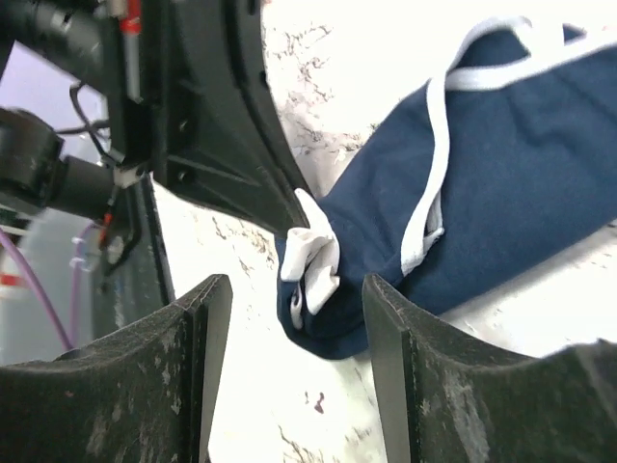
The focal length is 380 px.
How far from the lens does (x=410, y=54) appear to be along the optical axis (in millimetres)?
203

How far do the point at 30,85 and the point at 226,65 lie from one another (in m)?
0.61

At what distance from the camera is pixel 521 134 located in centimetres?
14.1

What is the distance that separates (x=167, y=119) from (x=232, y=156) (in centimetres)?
3.4

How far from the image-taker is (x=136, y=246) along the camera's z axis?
38.2 cm

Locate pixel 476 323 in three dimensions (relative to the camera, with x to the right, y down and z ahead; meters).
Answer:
(0.063, 0.034, 0.144)

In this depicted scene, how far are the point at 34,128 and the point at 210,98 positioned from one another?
30.3cm

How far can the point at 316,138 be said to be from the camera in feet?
0.78

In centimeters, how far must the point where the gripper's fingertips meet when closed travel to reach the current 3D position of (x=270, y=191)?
5.7

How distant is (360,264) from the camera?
167 mm

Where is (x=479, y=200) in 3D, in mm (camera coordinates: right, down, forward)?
(64, -13, 143)

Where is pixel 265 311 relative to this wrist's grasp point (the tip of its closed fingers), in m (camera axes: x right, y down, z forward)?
(-0.022, 0.026, 0.077)

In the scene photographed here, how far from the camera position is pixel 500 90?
0.493 feet

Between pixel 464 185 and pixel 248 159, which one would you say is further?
pixel 248 159

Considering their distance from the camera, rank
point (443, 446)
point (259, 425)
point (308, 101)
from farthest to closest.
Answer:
point (308, 101) > point (259, 425) > point (443, 446)

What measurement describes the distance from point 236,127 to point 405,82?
0.312 feet

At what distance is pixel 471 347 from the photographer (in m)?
0.07

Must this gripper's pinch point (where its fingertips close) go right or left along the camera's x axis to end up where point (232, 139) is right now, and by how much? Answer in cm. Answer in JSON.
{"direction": "left", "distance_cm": 3.1}

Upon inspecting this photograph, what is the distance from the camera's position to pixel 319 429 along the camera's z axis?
0.587ft

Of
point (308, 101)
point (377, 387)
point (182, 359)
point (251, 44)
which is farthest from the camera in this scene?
point (308, 101)

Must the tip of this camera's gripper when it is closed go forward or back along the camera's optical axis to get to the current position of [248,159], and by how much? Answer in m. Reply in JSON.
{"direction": "forward", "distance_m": 0.031}

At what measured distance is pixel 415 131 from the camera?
0.17 m

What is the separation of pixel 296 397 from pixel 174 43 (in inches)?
6.81

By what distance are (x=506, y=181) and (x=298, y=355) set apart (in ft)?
0.43

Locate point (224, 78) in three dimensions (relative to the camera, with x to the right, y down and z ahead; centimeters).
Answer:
(-3.8, -6.7, 16.2)

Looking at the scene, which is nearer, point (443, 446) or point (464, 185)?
point (443, 446)

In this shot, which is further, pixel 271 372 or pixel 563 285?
pixel 271 372
